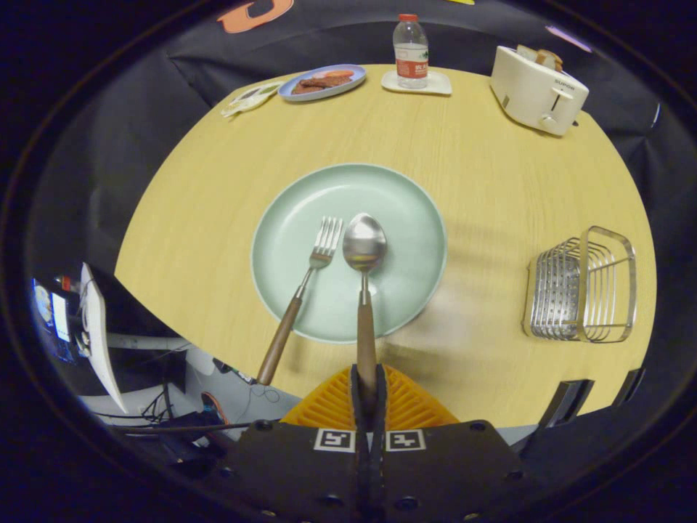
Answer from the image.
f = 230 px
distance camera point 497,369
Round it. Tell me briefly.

Looks like 18 cm.

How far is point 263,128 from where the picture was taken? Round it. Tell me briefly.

It's 36 cm away.

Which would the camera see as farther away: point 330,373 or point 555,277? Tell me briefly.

Looks like point 330,373.

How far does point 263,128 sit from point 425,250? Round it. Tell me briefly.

Straight line: 40 cm.

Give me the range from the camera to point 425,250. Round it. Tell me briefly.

It's roughly 22 cm from the lens.

